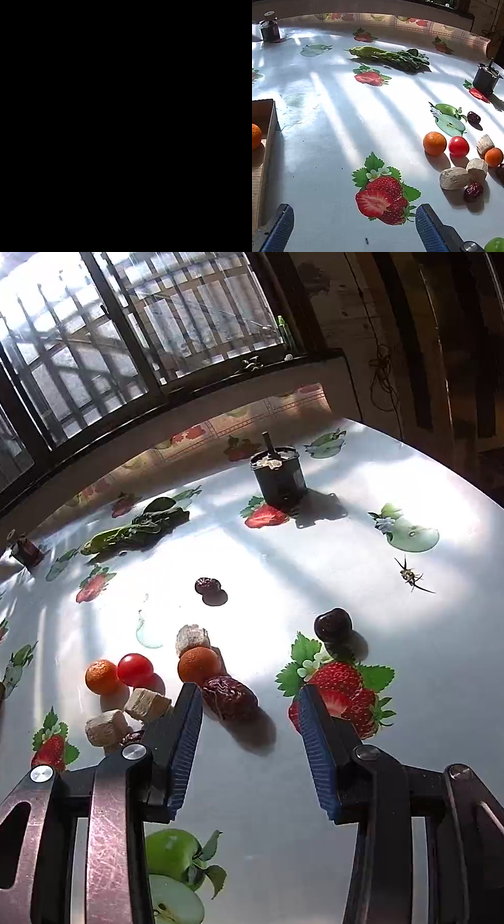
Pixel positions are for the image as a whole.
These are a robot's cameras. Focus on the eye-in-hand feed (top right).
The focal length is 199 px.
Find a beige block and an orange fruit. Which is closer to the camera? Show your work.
Beige block: at (454, 178), depth ≈ 20.8 cm
Orange fruit: at (434, 144), depth ≈ 24.2 cm
Compare the depths: 20.8 < 24.2
Closer: beige block
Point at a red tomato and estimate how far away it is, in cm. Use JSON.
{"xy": [458, 146], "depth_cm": 24.5}
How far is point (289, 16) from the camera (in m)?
0.977
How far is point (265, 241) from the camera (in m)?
0.079
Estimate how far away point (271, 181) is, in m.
0.216
